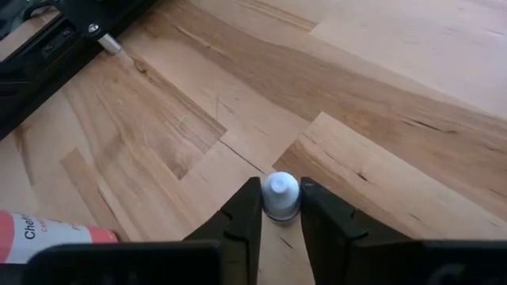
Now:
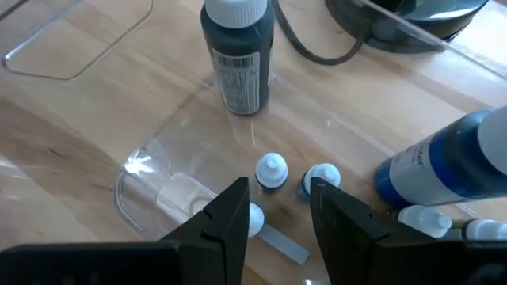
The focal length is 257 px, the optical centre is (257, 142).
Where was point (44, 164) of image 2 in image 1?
[415, 140]
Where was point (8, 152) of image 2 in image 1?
[356, 124]
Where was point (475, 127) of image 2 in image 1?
out of view
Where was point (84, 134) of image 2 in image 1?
[463, 101]
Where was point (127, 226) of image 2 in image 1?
out of view
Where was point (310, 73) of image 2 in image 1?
out of view
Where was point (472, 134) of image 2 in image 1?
moved
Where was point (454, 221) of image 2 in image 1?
out of view
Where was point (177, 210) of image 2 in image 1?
out of view
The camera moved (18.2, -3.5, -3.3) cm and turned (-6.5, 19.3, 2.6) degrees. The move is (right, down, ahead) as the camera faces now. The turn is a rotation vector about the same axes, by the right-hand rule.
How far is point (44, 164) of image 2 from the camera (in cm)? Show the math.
Match in image 1: (415, 140)
Lens distortion: small
Without the rotation = (415, 140) rotated by (6.5, -19.3, -2.6) degrees = (313, 108)
Disparity in x = 313 - 44 = 269 px
Pixels from centre = 313 - 257 = 56 px
Depth = (focal length * move right - pixels from centre * move ahead) / disparity = (257 * 18.2 - 56 * (-3.3)) / 269 = (4677.4 - (-184.8)) / 269 = 4862.2 / 269 = 18.1 cm
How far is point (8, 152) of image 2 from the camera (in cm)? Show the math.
Match in image 1: (356, 124)
Lens distortion: small
Without the rotation = (356, 124) rotated by (6.5, -19.3, -2.6) degrees = (264, 94)
Disparity in x = 264 - 8 = 256 px
Pixels from centre = 264 - 257 = 7 px
Depth = (focal length * move right - pixels from centre * move ahead) / disparity = (257 * 18.2 - 7 * (-3.3)) / 256 = (4677.4 - (-23.1)) / 256 = 4700.5 / 256 = 18.4 cm
